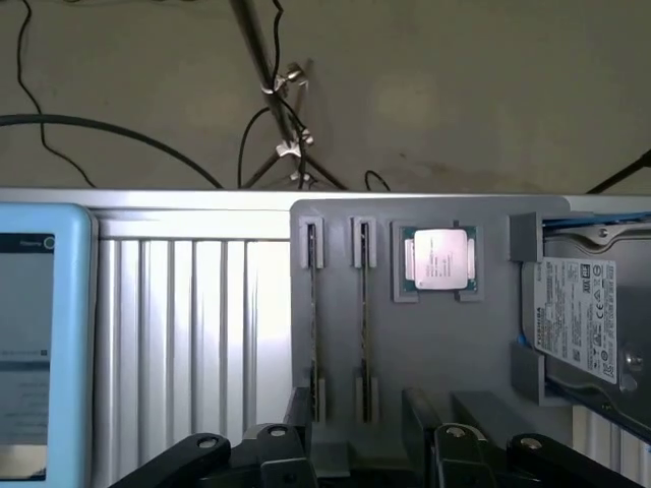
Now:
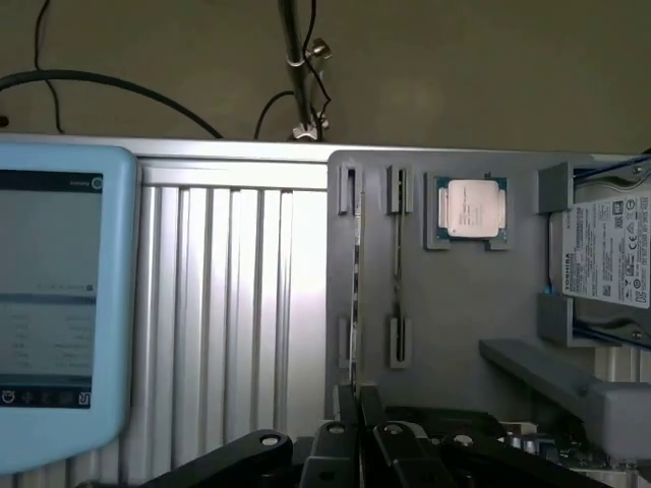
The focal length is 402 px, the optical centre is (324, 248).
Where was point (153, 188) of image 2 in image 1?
[111, 241]
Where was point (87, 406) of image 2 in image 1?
[43, 477]
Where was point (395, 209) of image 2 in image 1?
[358, 265]
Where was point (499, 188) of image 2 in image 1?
[468, 237]
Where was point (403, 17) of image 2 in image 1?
[390, 25]
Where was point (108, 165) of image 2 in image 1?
[59, 224]
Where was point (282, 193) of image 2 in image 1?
[247, 243]
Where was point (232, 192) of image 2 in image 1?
[195, 244]
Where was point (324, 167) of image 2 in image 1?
[288, 215]
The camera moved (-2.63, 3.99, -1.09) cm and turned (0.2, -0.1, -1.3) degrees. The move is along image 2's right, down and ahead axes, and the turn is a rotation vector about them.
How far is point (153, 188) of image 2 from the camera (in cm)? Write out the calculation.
Same point in image 1: (111, 241)
Lens distortion: small
With the camera's turn undone = (111, 241) rotated by (-0.2, 0.1, 1.3) degrees = (112, 238)
Parallax in y = 238 - 188 = 50 px
Pixels from centre = 238 - 248 = -10 px
Depth = (focal length * move down - pixels from centre * move ahead) / parallax = (402 * 3.99 - (-10) * (-1.09)) / 50 = (1603.98 - 10.9) / 50 = 1593.08 / 50 = 31.9 cm
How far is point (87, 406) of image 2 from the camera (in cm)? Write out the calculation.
Same point in image 1: (43, 477)
Lens distortion: small
With the camera's turn undone = (43, 477) rotated by (-0.2, 0.1, 1.3) degrees = (38, 472)
Parallax in y = 472 - 406 = 66 px
Pixels from centre = 472 - 248 = 224 px
Depth = (focal length * move down - pixels from centre * move ahead) / parallax = (402 * 3.99 - 224 * (-1.09)) / 66 = (1603.98 - (-244.16)) / 66 = 1848.14 / 66 = 28.0 cm
